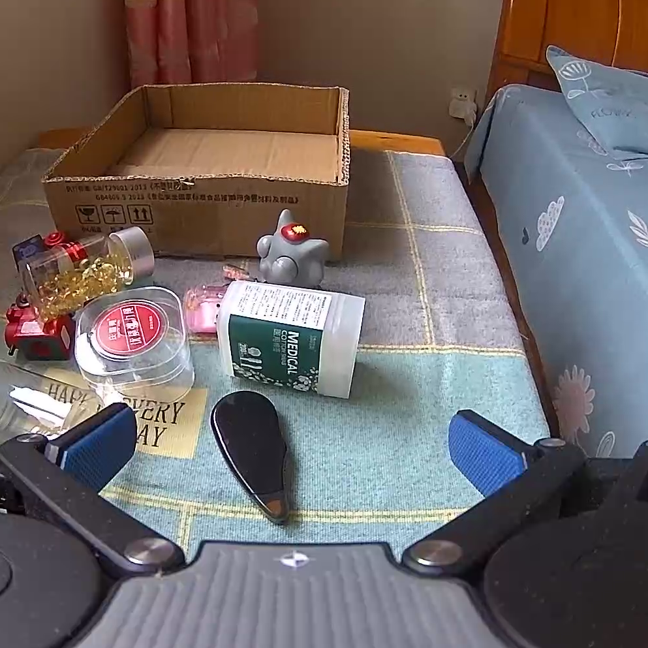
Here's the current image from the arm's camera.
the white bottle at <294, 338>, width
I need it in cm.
Approximately 8.1 centimeters
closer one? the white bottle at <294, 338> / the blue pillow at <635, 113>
The white bottle
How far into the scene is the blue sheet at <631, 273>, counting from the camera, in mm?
Approximately 608 millimeters
